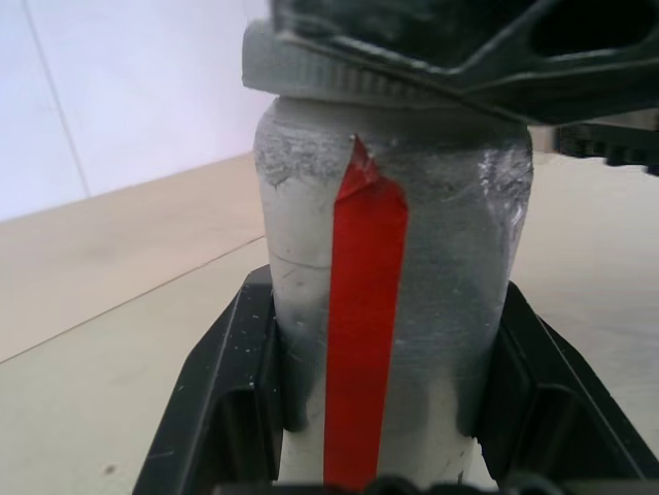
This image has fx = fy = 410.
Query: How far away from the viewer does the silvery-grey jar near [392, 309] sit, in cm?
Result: Around 5.8 cm.
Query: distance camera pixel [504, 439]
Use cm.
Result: Around 6.5 cm.
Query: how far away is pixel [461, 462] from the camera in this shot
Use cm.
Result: Around 7.5 cm.
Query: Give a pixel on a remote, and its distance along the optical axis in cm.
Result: Not in the image.
